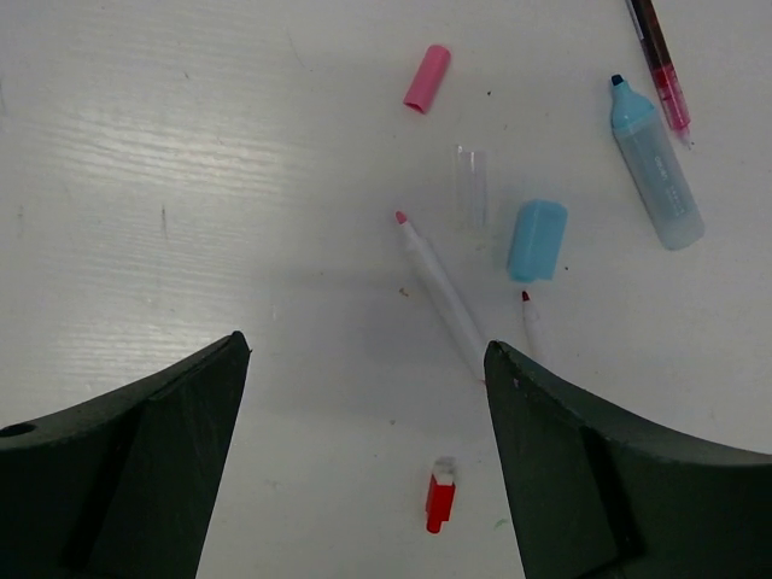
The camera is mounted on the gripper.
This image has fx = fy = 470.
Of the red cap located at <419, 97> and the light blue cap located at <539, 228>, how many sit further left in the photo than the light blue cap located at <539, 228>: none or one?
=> one
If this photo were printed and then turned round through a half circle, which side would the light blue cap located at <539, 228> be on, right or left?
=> left
